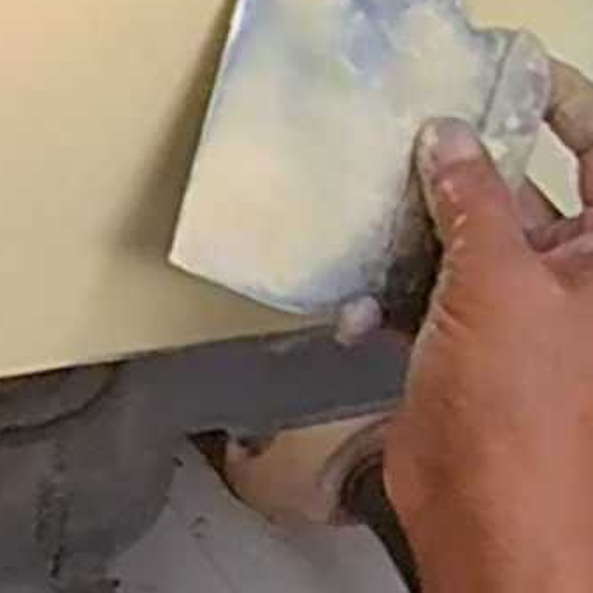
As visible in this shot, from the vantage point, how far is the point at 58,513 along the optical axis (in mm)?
633

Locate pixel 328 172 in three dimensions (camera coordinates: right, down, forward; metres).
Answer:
(0.008, -0.033, 0.344)

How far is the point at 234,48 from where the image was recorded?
33.1 centimetres

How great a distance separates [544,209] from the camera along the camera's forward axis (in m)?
0.358

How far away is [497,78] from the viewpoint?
35.7cm

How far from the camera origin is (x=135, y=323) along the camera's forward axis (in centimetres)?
37.7

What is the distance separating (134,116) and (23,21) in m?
0.041

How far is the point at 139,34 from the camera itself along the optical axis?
1.076ft

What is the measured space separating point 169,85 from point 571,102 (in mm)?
110

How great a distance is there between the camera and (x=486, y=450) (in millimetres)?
302

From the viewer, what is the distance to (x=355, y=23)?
0.344 m

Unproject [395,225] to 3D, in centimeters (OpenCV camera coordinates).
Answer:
(2.7, -1.9, 35.1)

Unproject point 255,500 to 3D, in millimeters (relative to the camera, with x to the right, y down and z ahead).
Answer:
(-26, 127, 799)

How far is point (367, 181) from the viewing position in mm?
347

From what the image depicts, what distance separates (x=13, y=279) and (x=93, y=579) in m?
0.339
